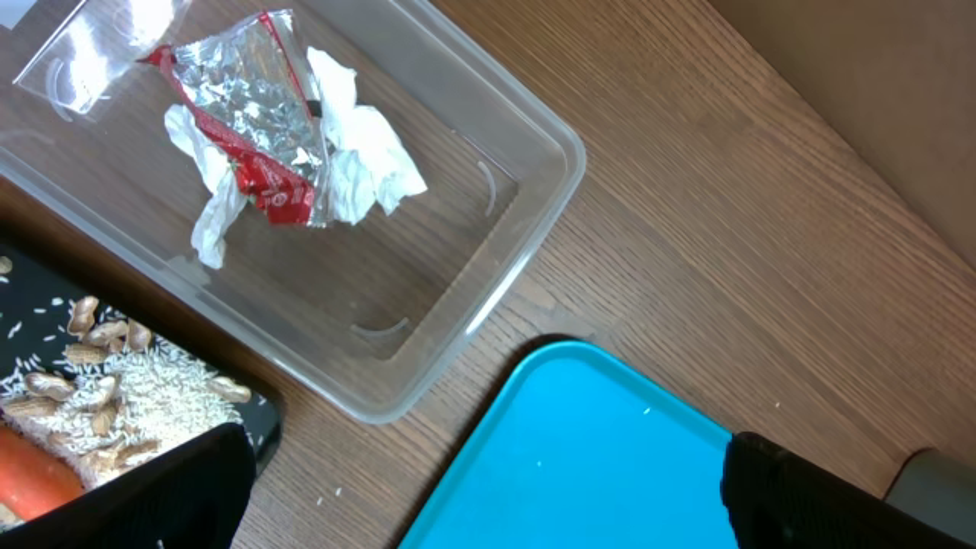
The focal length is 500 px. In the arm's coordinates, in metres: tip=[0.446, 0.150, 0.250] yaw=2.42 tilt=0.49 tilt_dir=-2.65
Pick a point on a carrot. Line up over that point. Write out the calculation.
Carrot: at (31, 473)
Where the gripper would land: (421, 324)
Error right in the image ≈ -0.224 m
Error up in the image ≈ -0.083 m
Image right, in the arm's axes = (cos(yaw), sin(yaw)) = (cos(2.42), sin(2.42)) = (-0.751, 0.661)
Image up, in the arm's axes = (-sin(yaw), cos(yaw)) = (-0.661, -0.751)
Move = error right × image right + error up × image up = -0.224 × (-0.751, 0.661) + (-0.083) × (-0.661, -0.751) = (0.223, -0.086) m
Goal = tip + move = (0.446, 0.150) + (0.223, -0.086) = (0.669, 0.064) m
Distance to move = √(0.223² + (-0.086)²) = 0.239 m
Lined up before moving (within 0.02 m)? 0.239 ≥ 0.02, so no
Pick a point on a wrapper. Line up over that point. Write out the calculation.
Wrapper: at (250, 124)
Where the gripper would land: (421, 324)
Error right in the image ≈ -0.098 m
Error up in the image ≈ 0.118 m
Image right, in the arm's axes = (cos(yaw), sin(yaw)) = (cos(2.42), sin(2.42)) = (-0.751, 0.661)
Image up, in the arm's axes = (-sin(yaw), cos(yaw)) = (-0.661, -0.751)
Move = error right × image right + error up × image up = -0.098 × (-0.751, 0.661) + 0.118 × (-0.661, -0.751) = (-0.004, -0.153) m
Goal = tip + move = (0.446, 0.150) + (-0.004, -0.153) = (0.442, -0.003) m
Distance to move = √((-0.004)² + (-0.153)²) = 0.153 m
Lined up before moving (within 0.02 m)? 0.153 ≥ 0.02, so no
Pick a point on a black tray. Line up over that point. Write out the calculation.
Black tray: at (261, 420)
Where the gripper would land: (421, 324)
Error right in the image ≈ -0.103 m
Error up in the image ≈ -0.061 m
Image right, in the arm's axes = (cos(yaw), sin(yaw)) = (cos(2.42), sin(2.42)) = (-0.751, 0.661)
Image up, in the arm's axes = (-sin(yaw), cos(yaw)) = (-0.661, -0.751)
Move = error right × image right + error up × image up = -0.103 × (-0.751, 0.661) + (-0.061) × (-0.661, -0.751) = (0.118, -0.022) m
Goal = tip + move = (0.446, 0.150) + (0.118, -0.022) = (0.564, 0.128) m
Distance to move = √(0.118² + (-0.022)²) = 0.120 m
Lined up before moving (within 0.02 m)? 0.120 ≥ 0.02, so no
